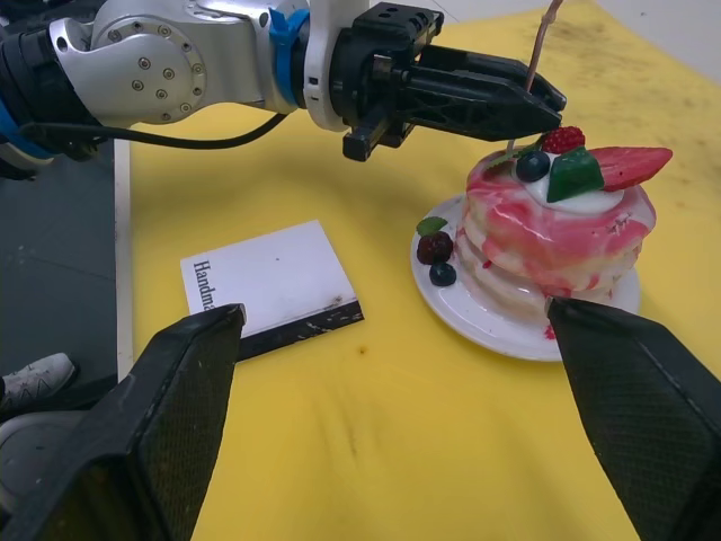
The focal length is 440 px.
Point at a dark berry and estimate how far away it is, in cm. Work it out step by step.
Position in the image: (532, 167)
Edge pixels: (520, 178), (546, 153)
Size in pixels = sqrt((546 - 520)^2 + (178 - 153)^2) = 36 px
True size ≈ 1.5 cm
Distance from the camera = focal length * true size / size in pixels = 440 * 1.5 / 36 = 18.3 cm
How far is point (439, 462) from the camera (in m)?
0.19
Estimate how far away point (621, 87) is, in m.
0.39
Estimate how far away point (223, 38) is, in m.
0.23
